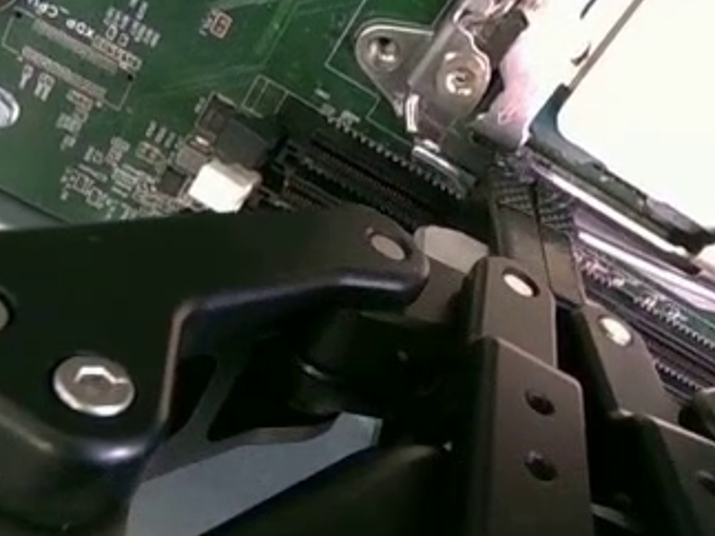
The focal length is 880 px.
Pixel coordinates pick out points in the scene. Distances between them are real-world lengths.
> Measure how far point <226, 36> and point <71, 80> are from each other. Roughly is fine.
29 mm.
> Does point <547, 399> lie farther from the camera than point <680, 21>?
No.
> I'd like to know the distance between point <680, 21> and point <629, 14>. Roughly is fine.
8 mm.
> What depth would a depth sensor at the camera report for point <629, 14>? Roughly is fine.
133 mm.
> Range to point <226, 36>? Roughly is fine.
150 mm.
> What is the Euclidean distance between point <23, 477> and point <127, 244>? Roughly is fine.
29 mm.
